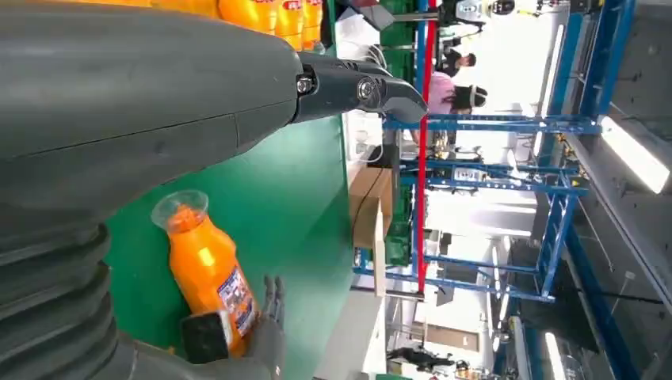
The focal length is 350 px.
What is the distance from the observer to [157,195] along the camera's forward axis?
0.417 meters

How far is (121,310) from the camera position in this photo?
377 mm

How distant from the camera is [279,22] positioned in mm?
544

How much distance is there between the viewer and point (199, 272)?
0.402 m

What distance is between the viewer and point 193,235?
0.394m

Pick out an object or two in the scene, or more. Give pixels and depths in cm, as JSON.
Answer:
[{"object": "orange bottle", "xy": [208, 270], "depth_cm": 40.5}]

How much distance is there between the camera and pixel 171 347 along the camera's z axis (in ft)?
1.476

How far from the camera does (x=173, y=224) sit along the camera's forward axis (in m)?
0.384
